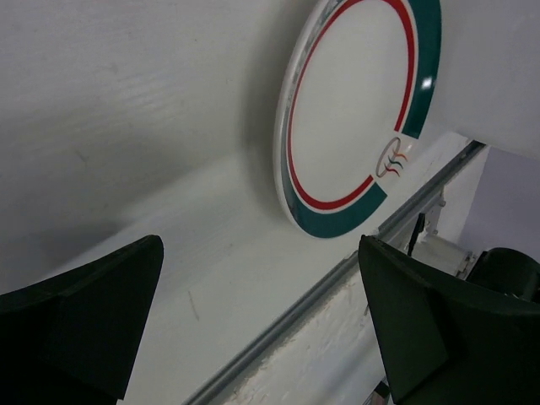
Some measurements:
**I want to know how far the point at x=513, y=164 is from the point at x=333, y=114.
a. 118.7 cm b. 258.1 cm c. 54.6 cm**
c

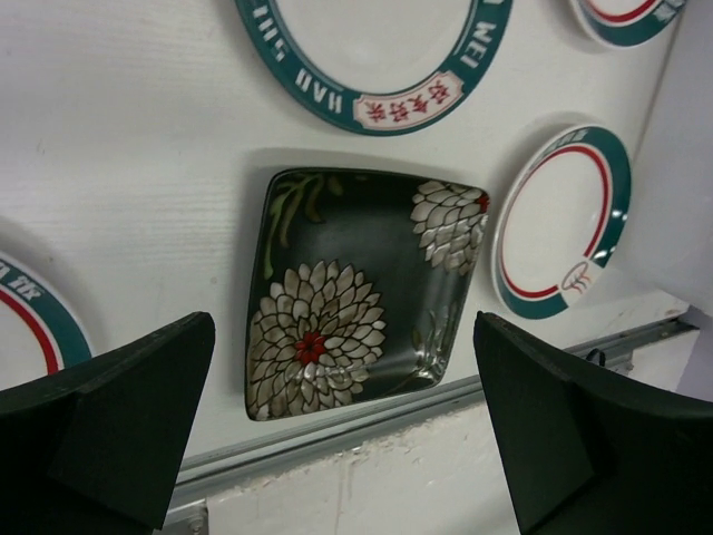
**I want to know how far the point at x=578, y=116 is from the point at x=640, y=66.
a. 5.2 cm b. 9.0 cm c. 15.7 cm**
b

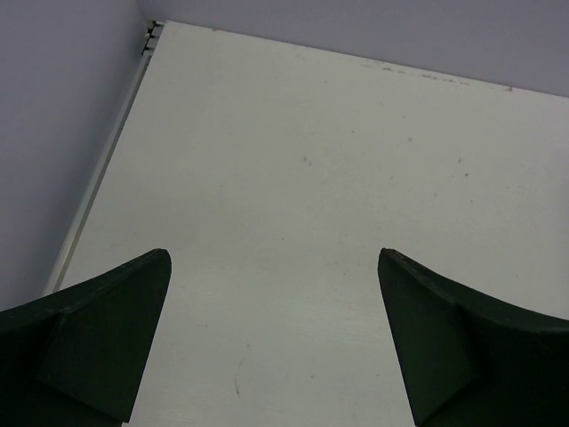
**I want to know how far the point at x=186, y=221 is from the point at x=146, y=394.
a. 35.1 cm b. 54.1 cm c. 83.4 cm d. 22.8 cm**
d

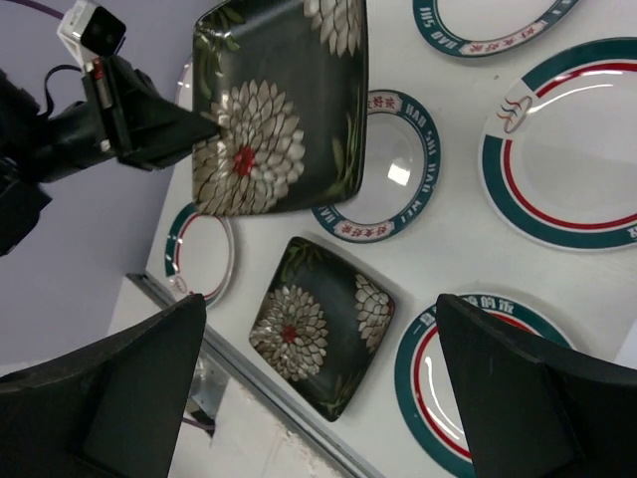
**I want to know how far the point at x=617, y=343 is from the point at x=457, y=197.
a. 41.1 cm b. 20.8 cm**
b

